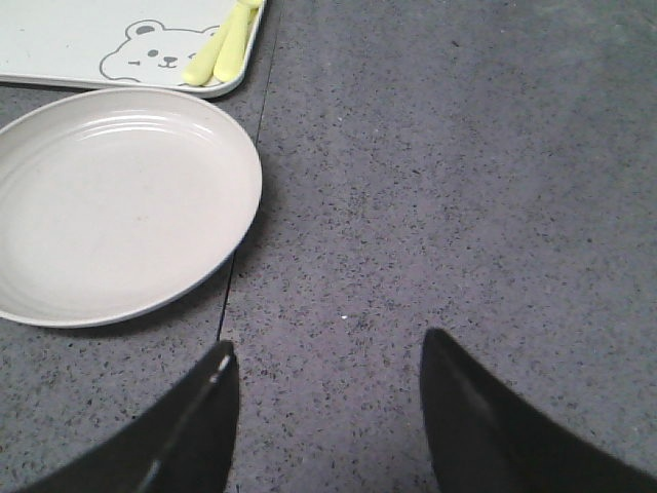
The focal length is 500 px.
the faint bear drawing left/right from fingers (cm; count right as positive):
-15
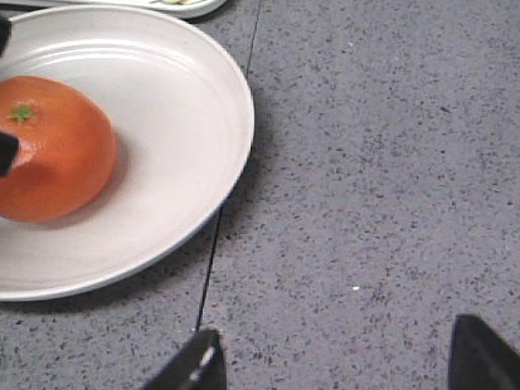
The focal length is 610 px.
the plate seen at (175,97) left/right from fingers (cm; use signs: + is right):
-9
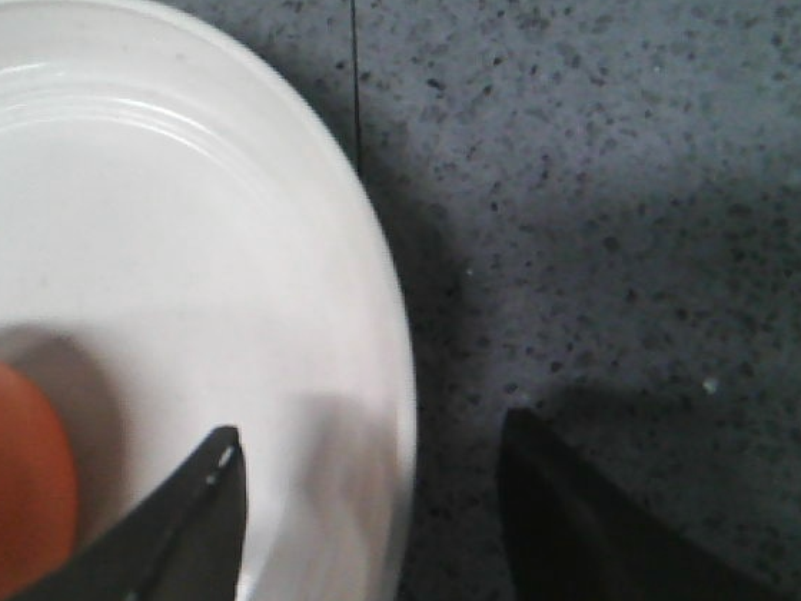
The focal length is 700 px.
the plate seen at (146,231) left/right from fingers (cm; count right as positive):
-5
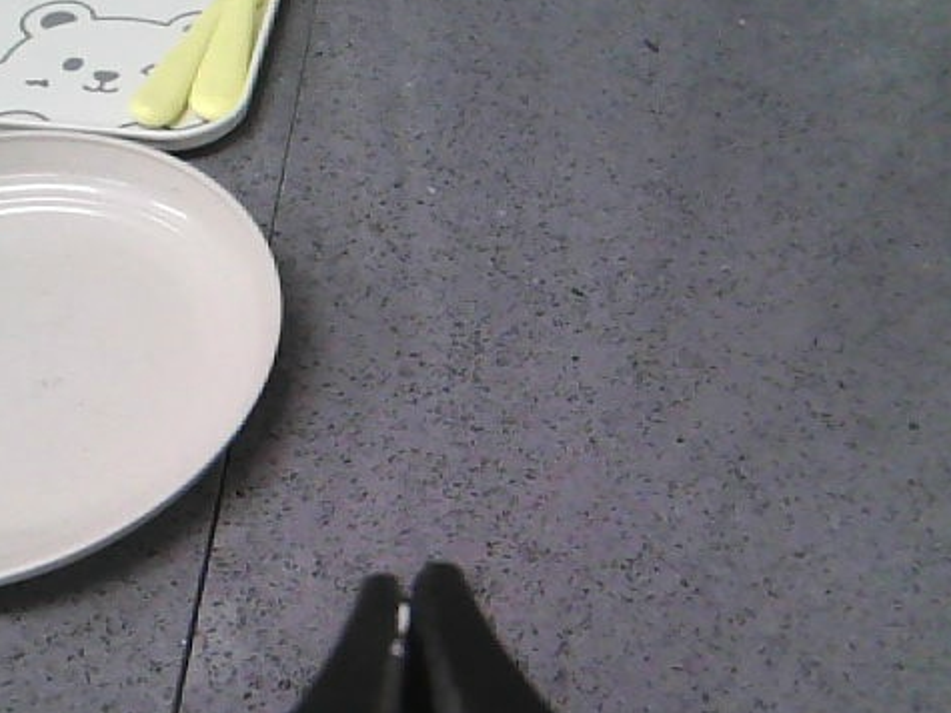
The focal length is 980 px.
the plate seen at (25,323) left/right from fingers (cm; count right as positive):
-14
